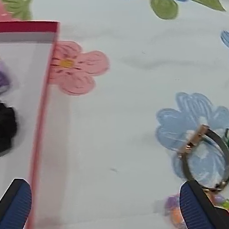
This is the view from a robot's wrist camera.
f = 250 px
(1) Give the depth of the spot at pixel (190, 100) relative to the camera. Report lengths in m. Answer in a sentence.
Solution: The depth of the spot at pixel (190, 100) is 0.268 m.
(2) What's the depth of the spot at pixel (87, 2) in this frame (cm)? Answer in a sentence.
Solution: The camera is separated from the spot at pixel (87, 2) by 33.2 cm.
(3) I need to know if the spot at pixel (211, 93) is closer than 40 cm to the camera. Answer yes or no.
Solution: yes
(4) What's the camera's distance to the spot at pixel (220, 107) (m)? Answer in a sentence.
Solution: Looking through the camera, the spot at pixel (220, 107) is about 0.271 m away.
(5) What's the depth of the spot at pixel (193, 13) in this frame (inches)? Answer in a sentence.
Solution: From the viewpoint of this photo, the spot at pixel (193, 13) is 15.0 in away.
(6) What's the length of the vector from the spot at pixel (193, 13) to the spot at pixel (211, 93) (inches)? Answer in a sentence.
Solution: The distance of the spot at pixel (193, 13) from the spot at pixel (211, 93) is about 6.9 in.
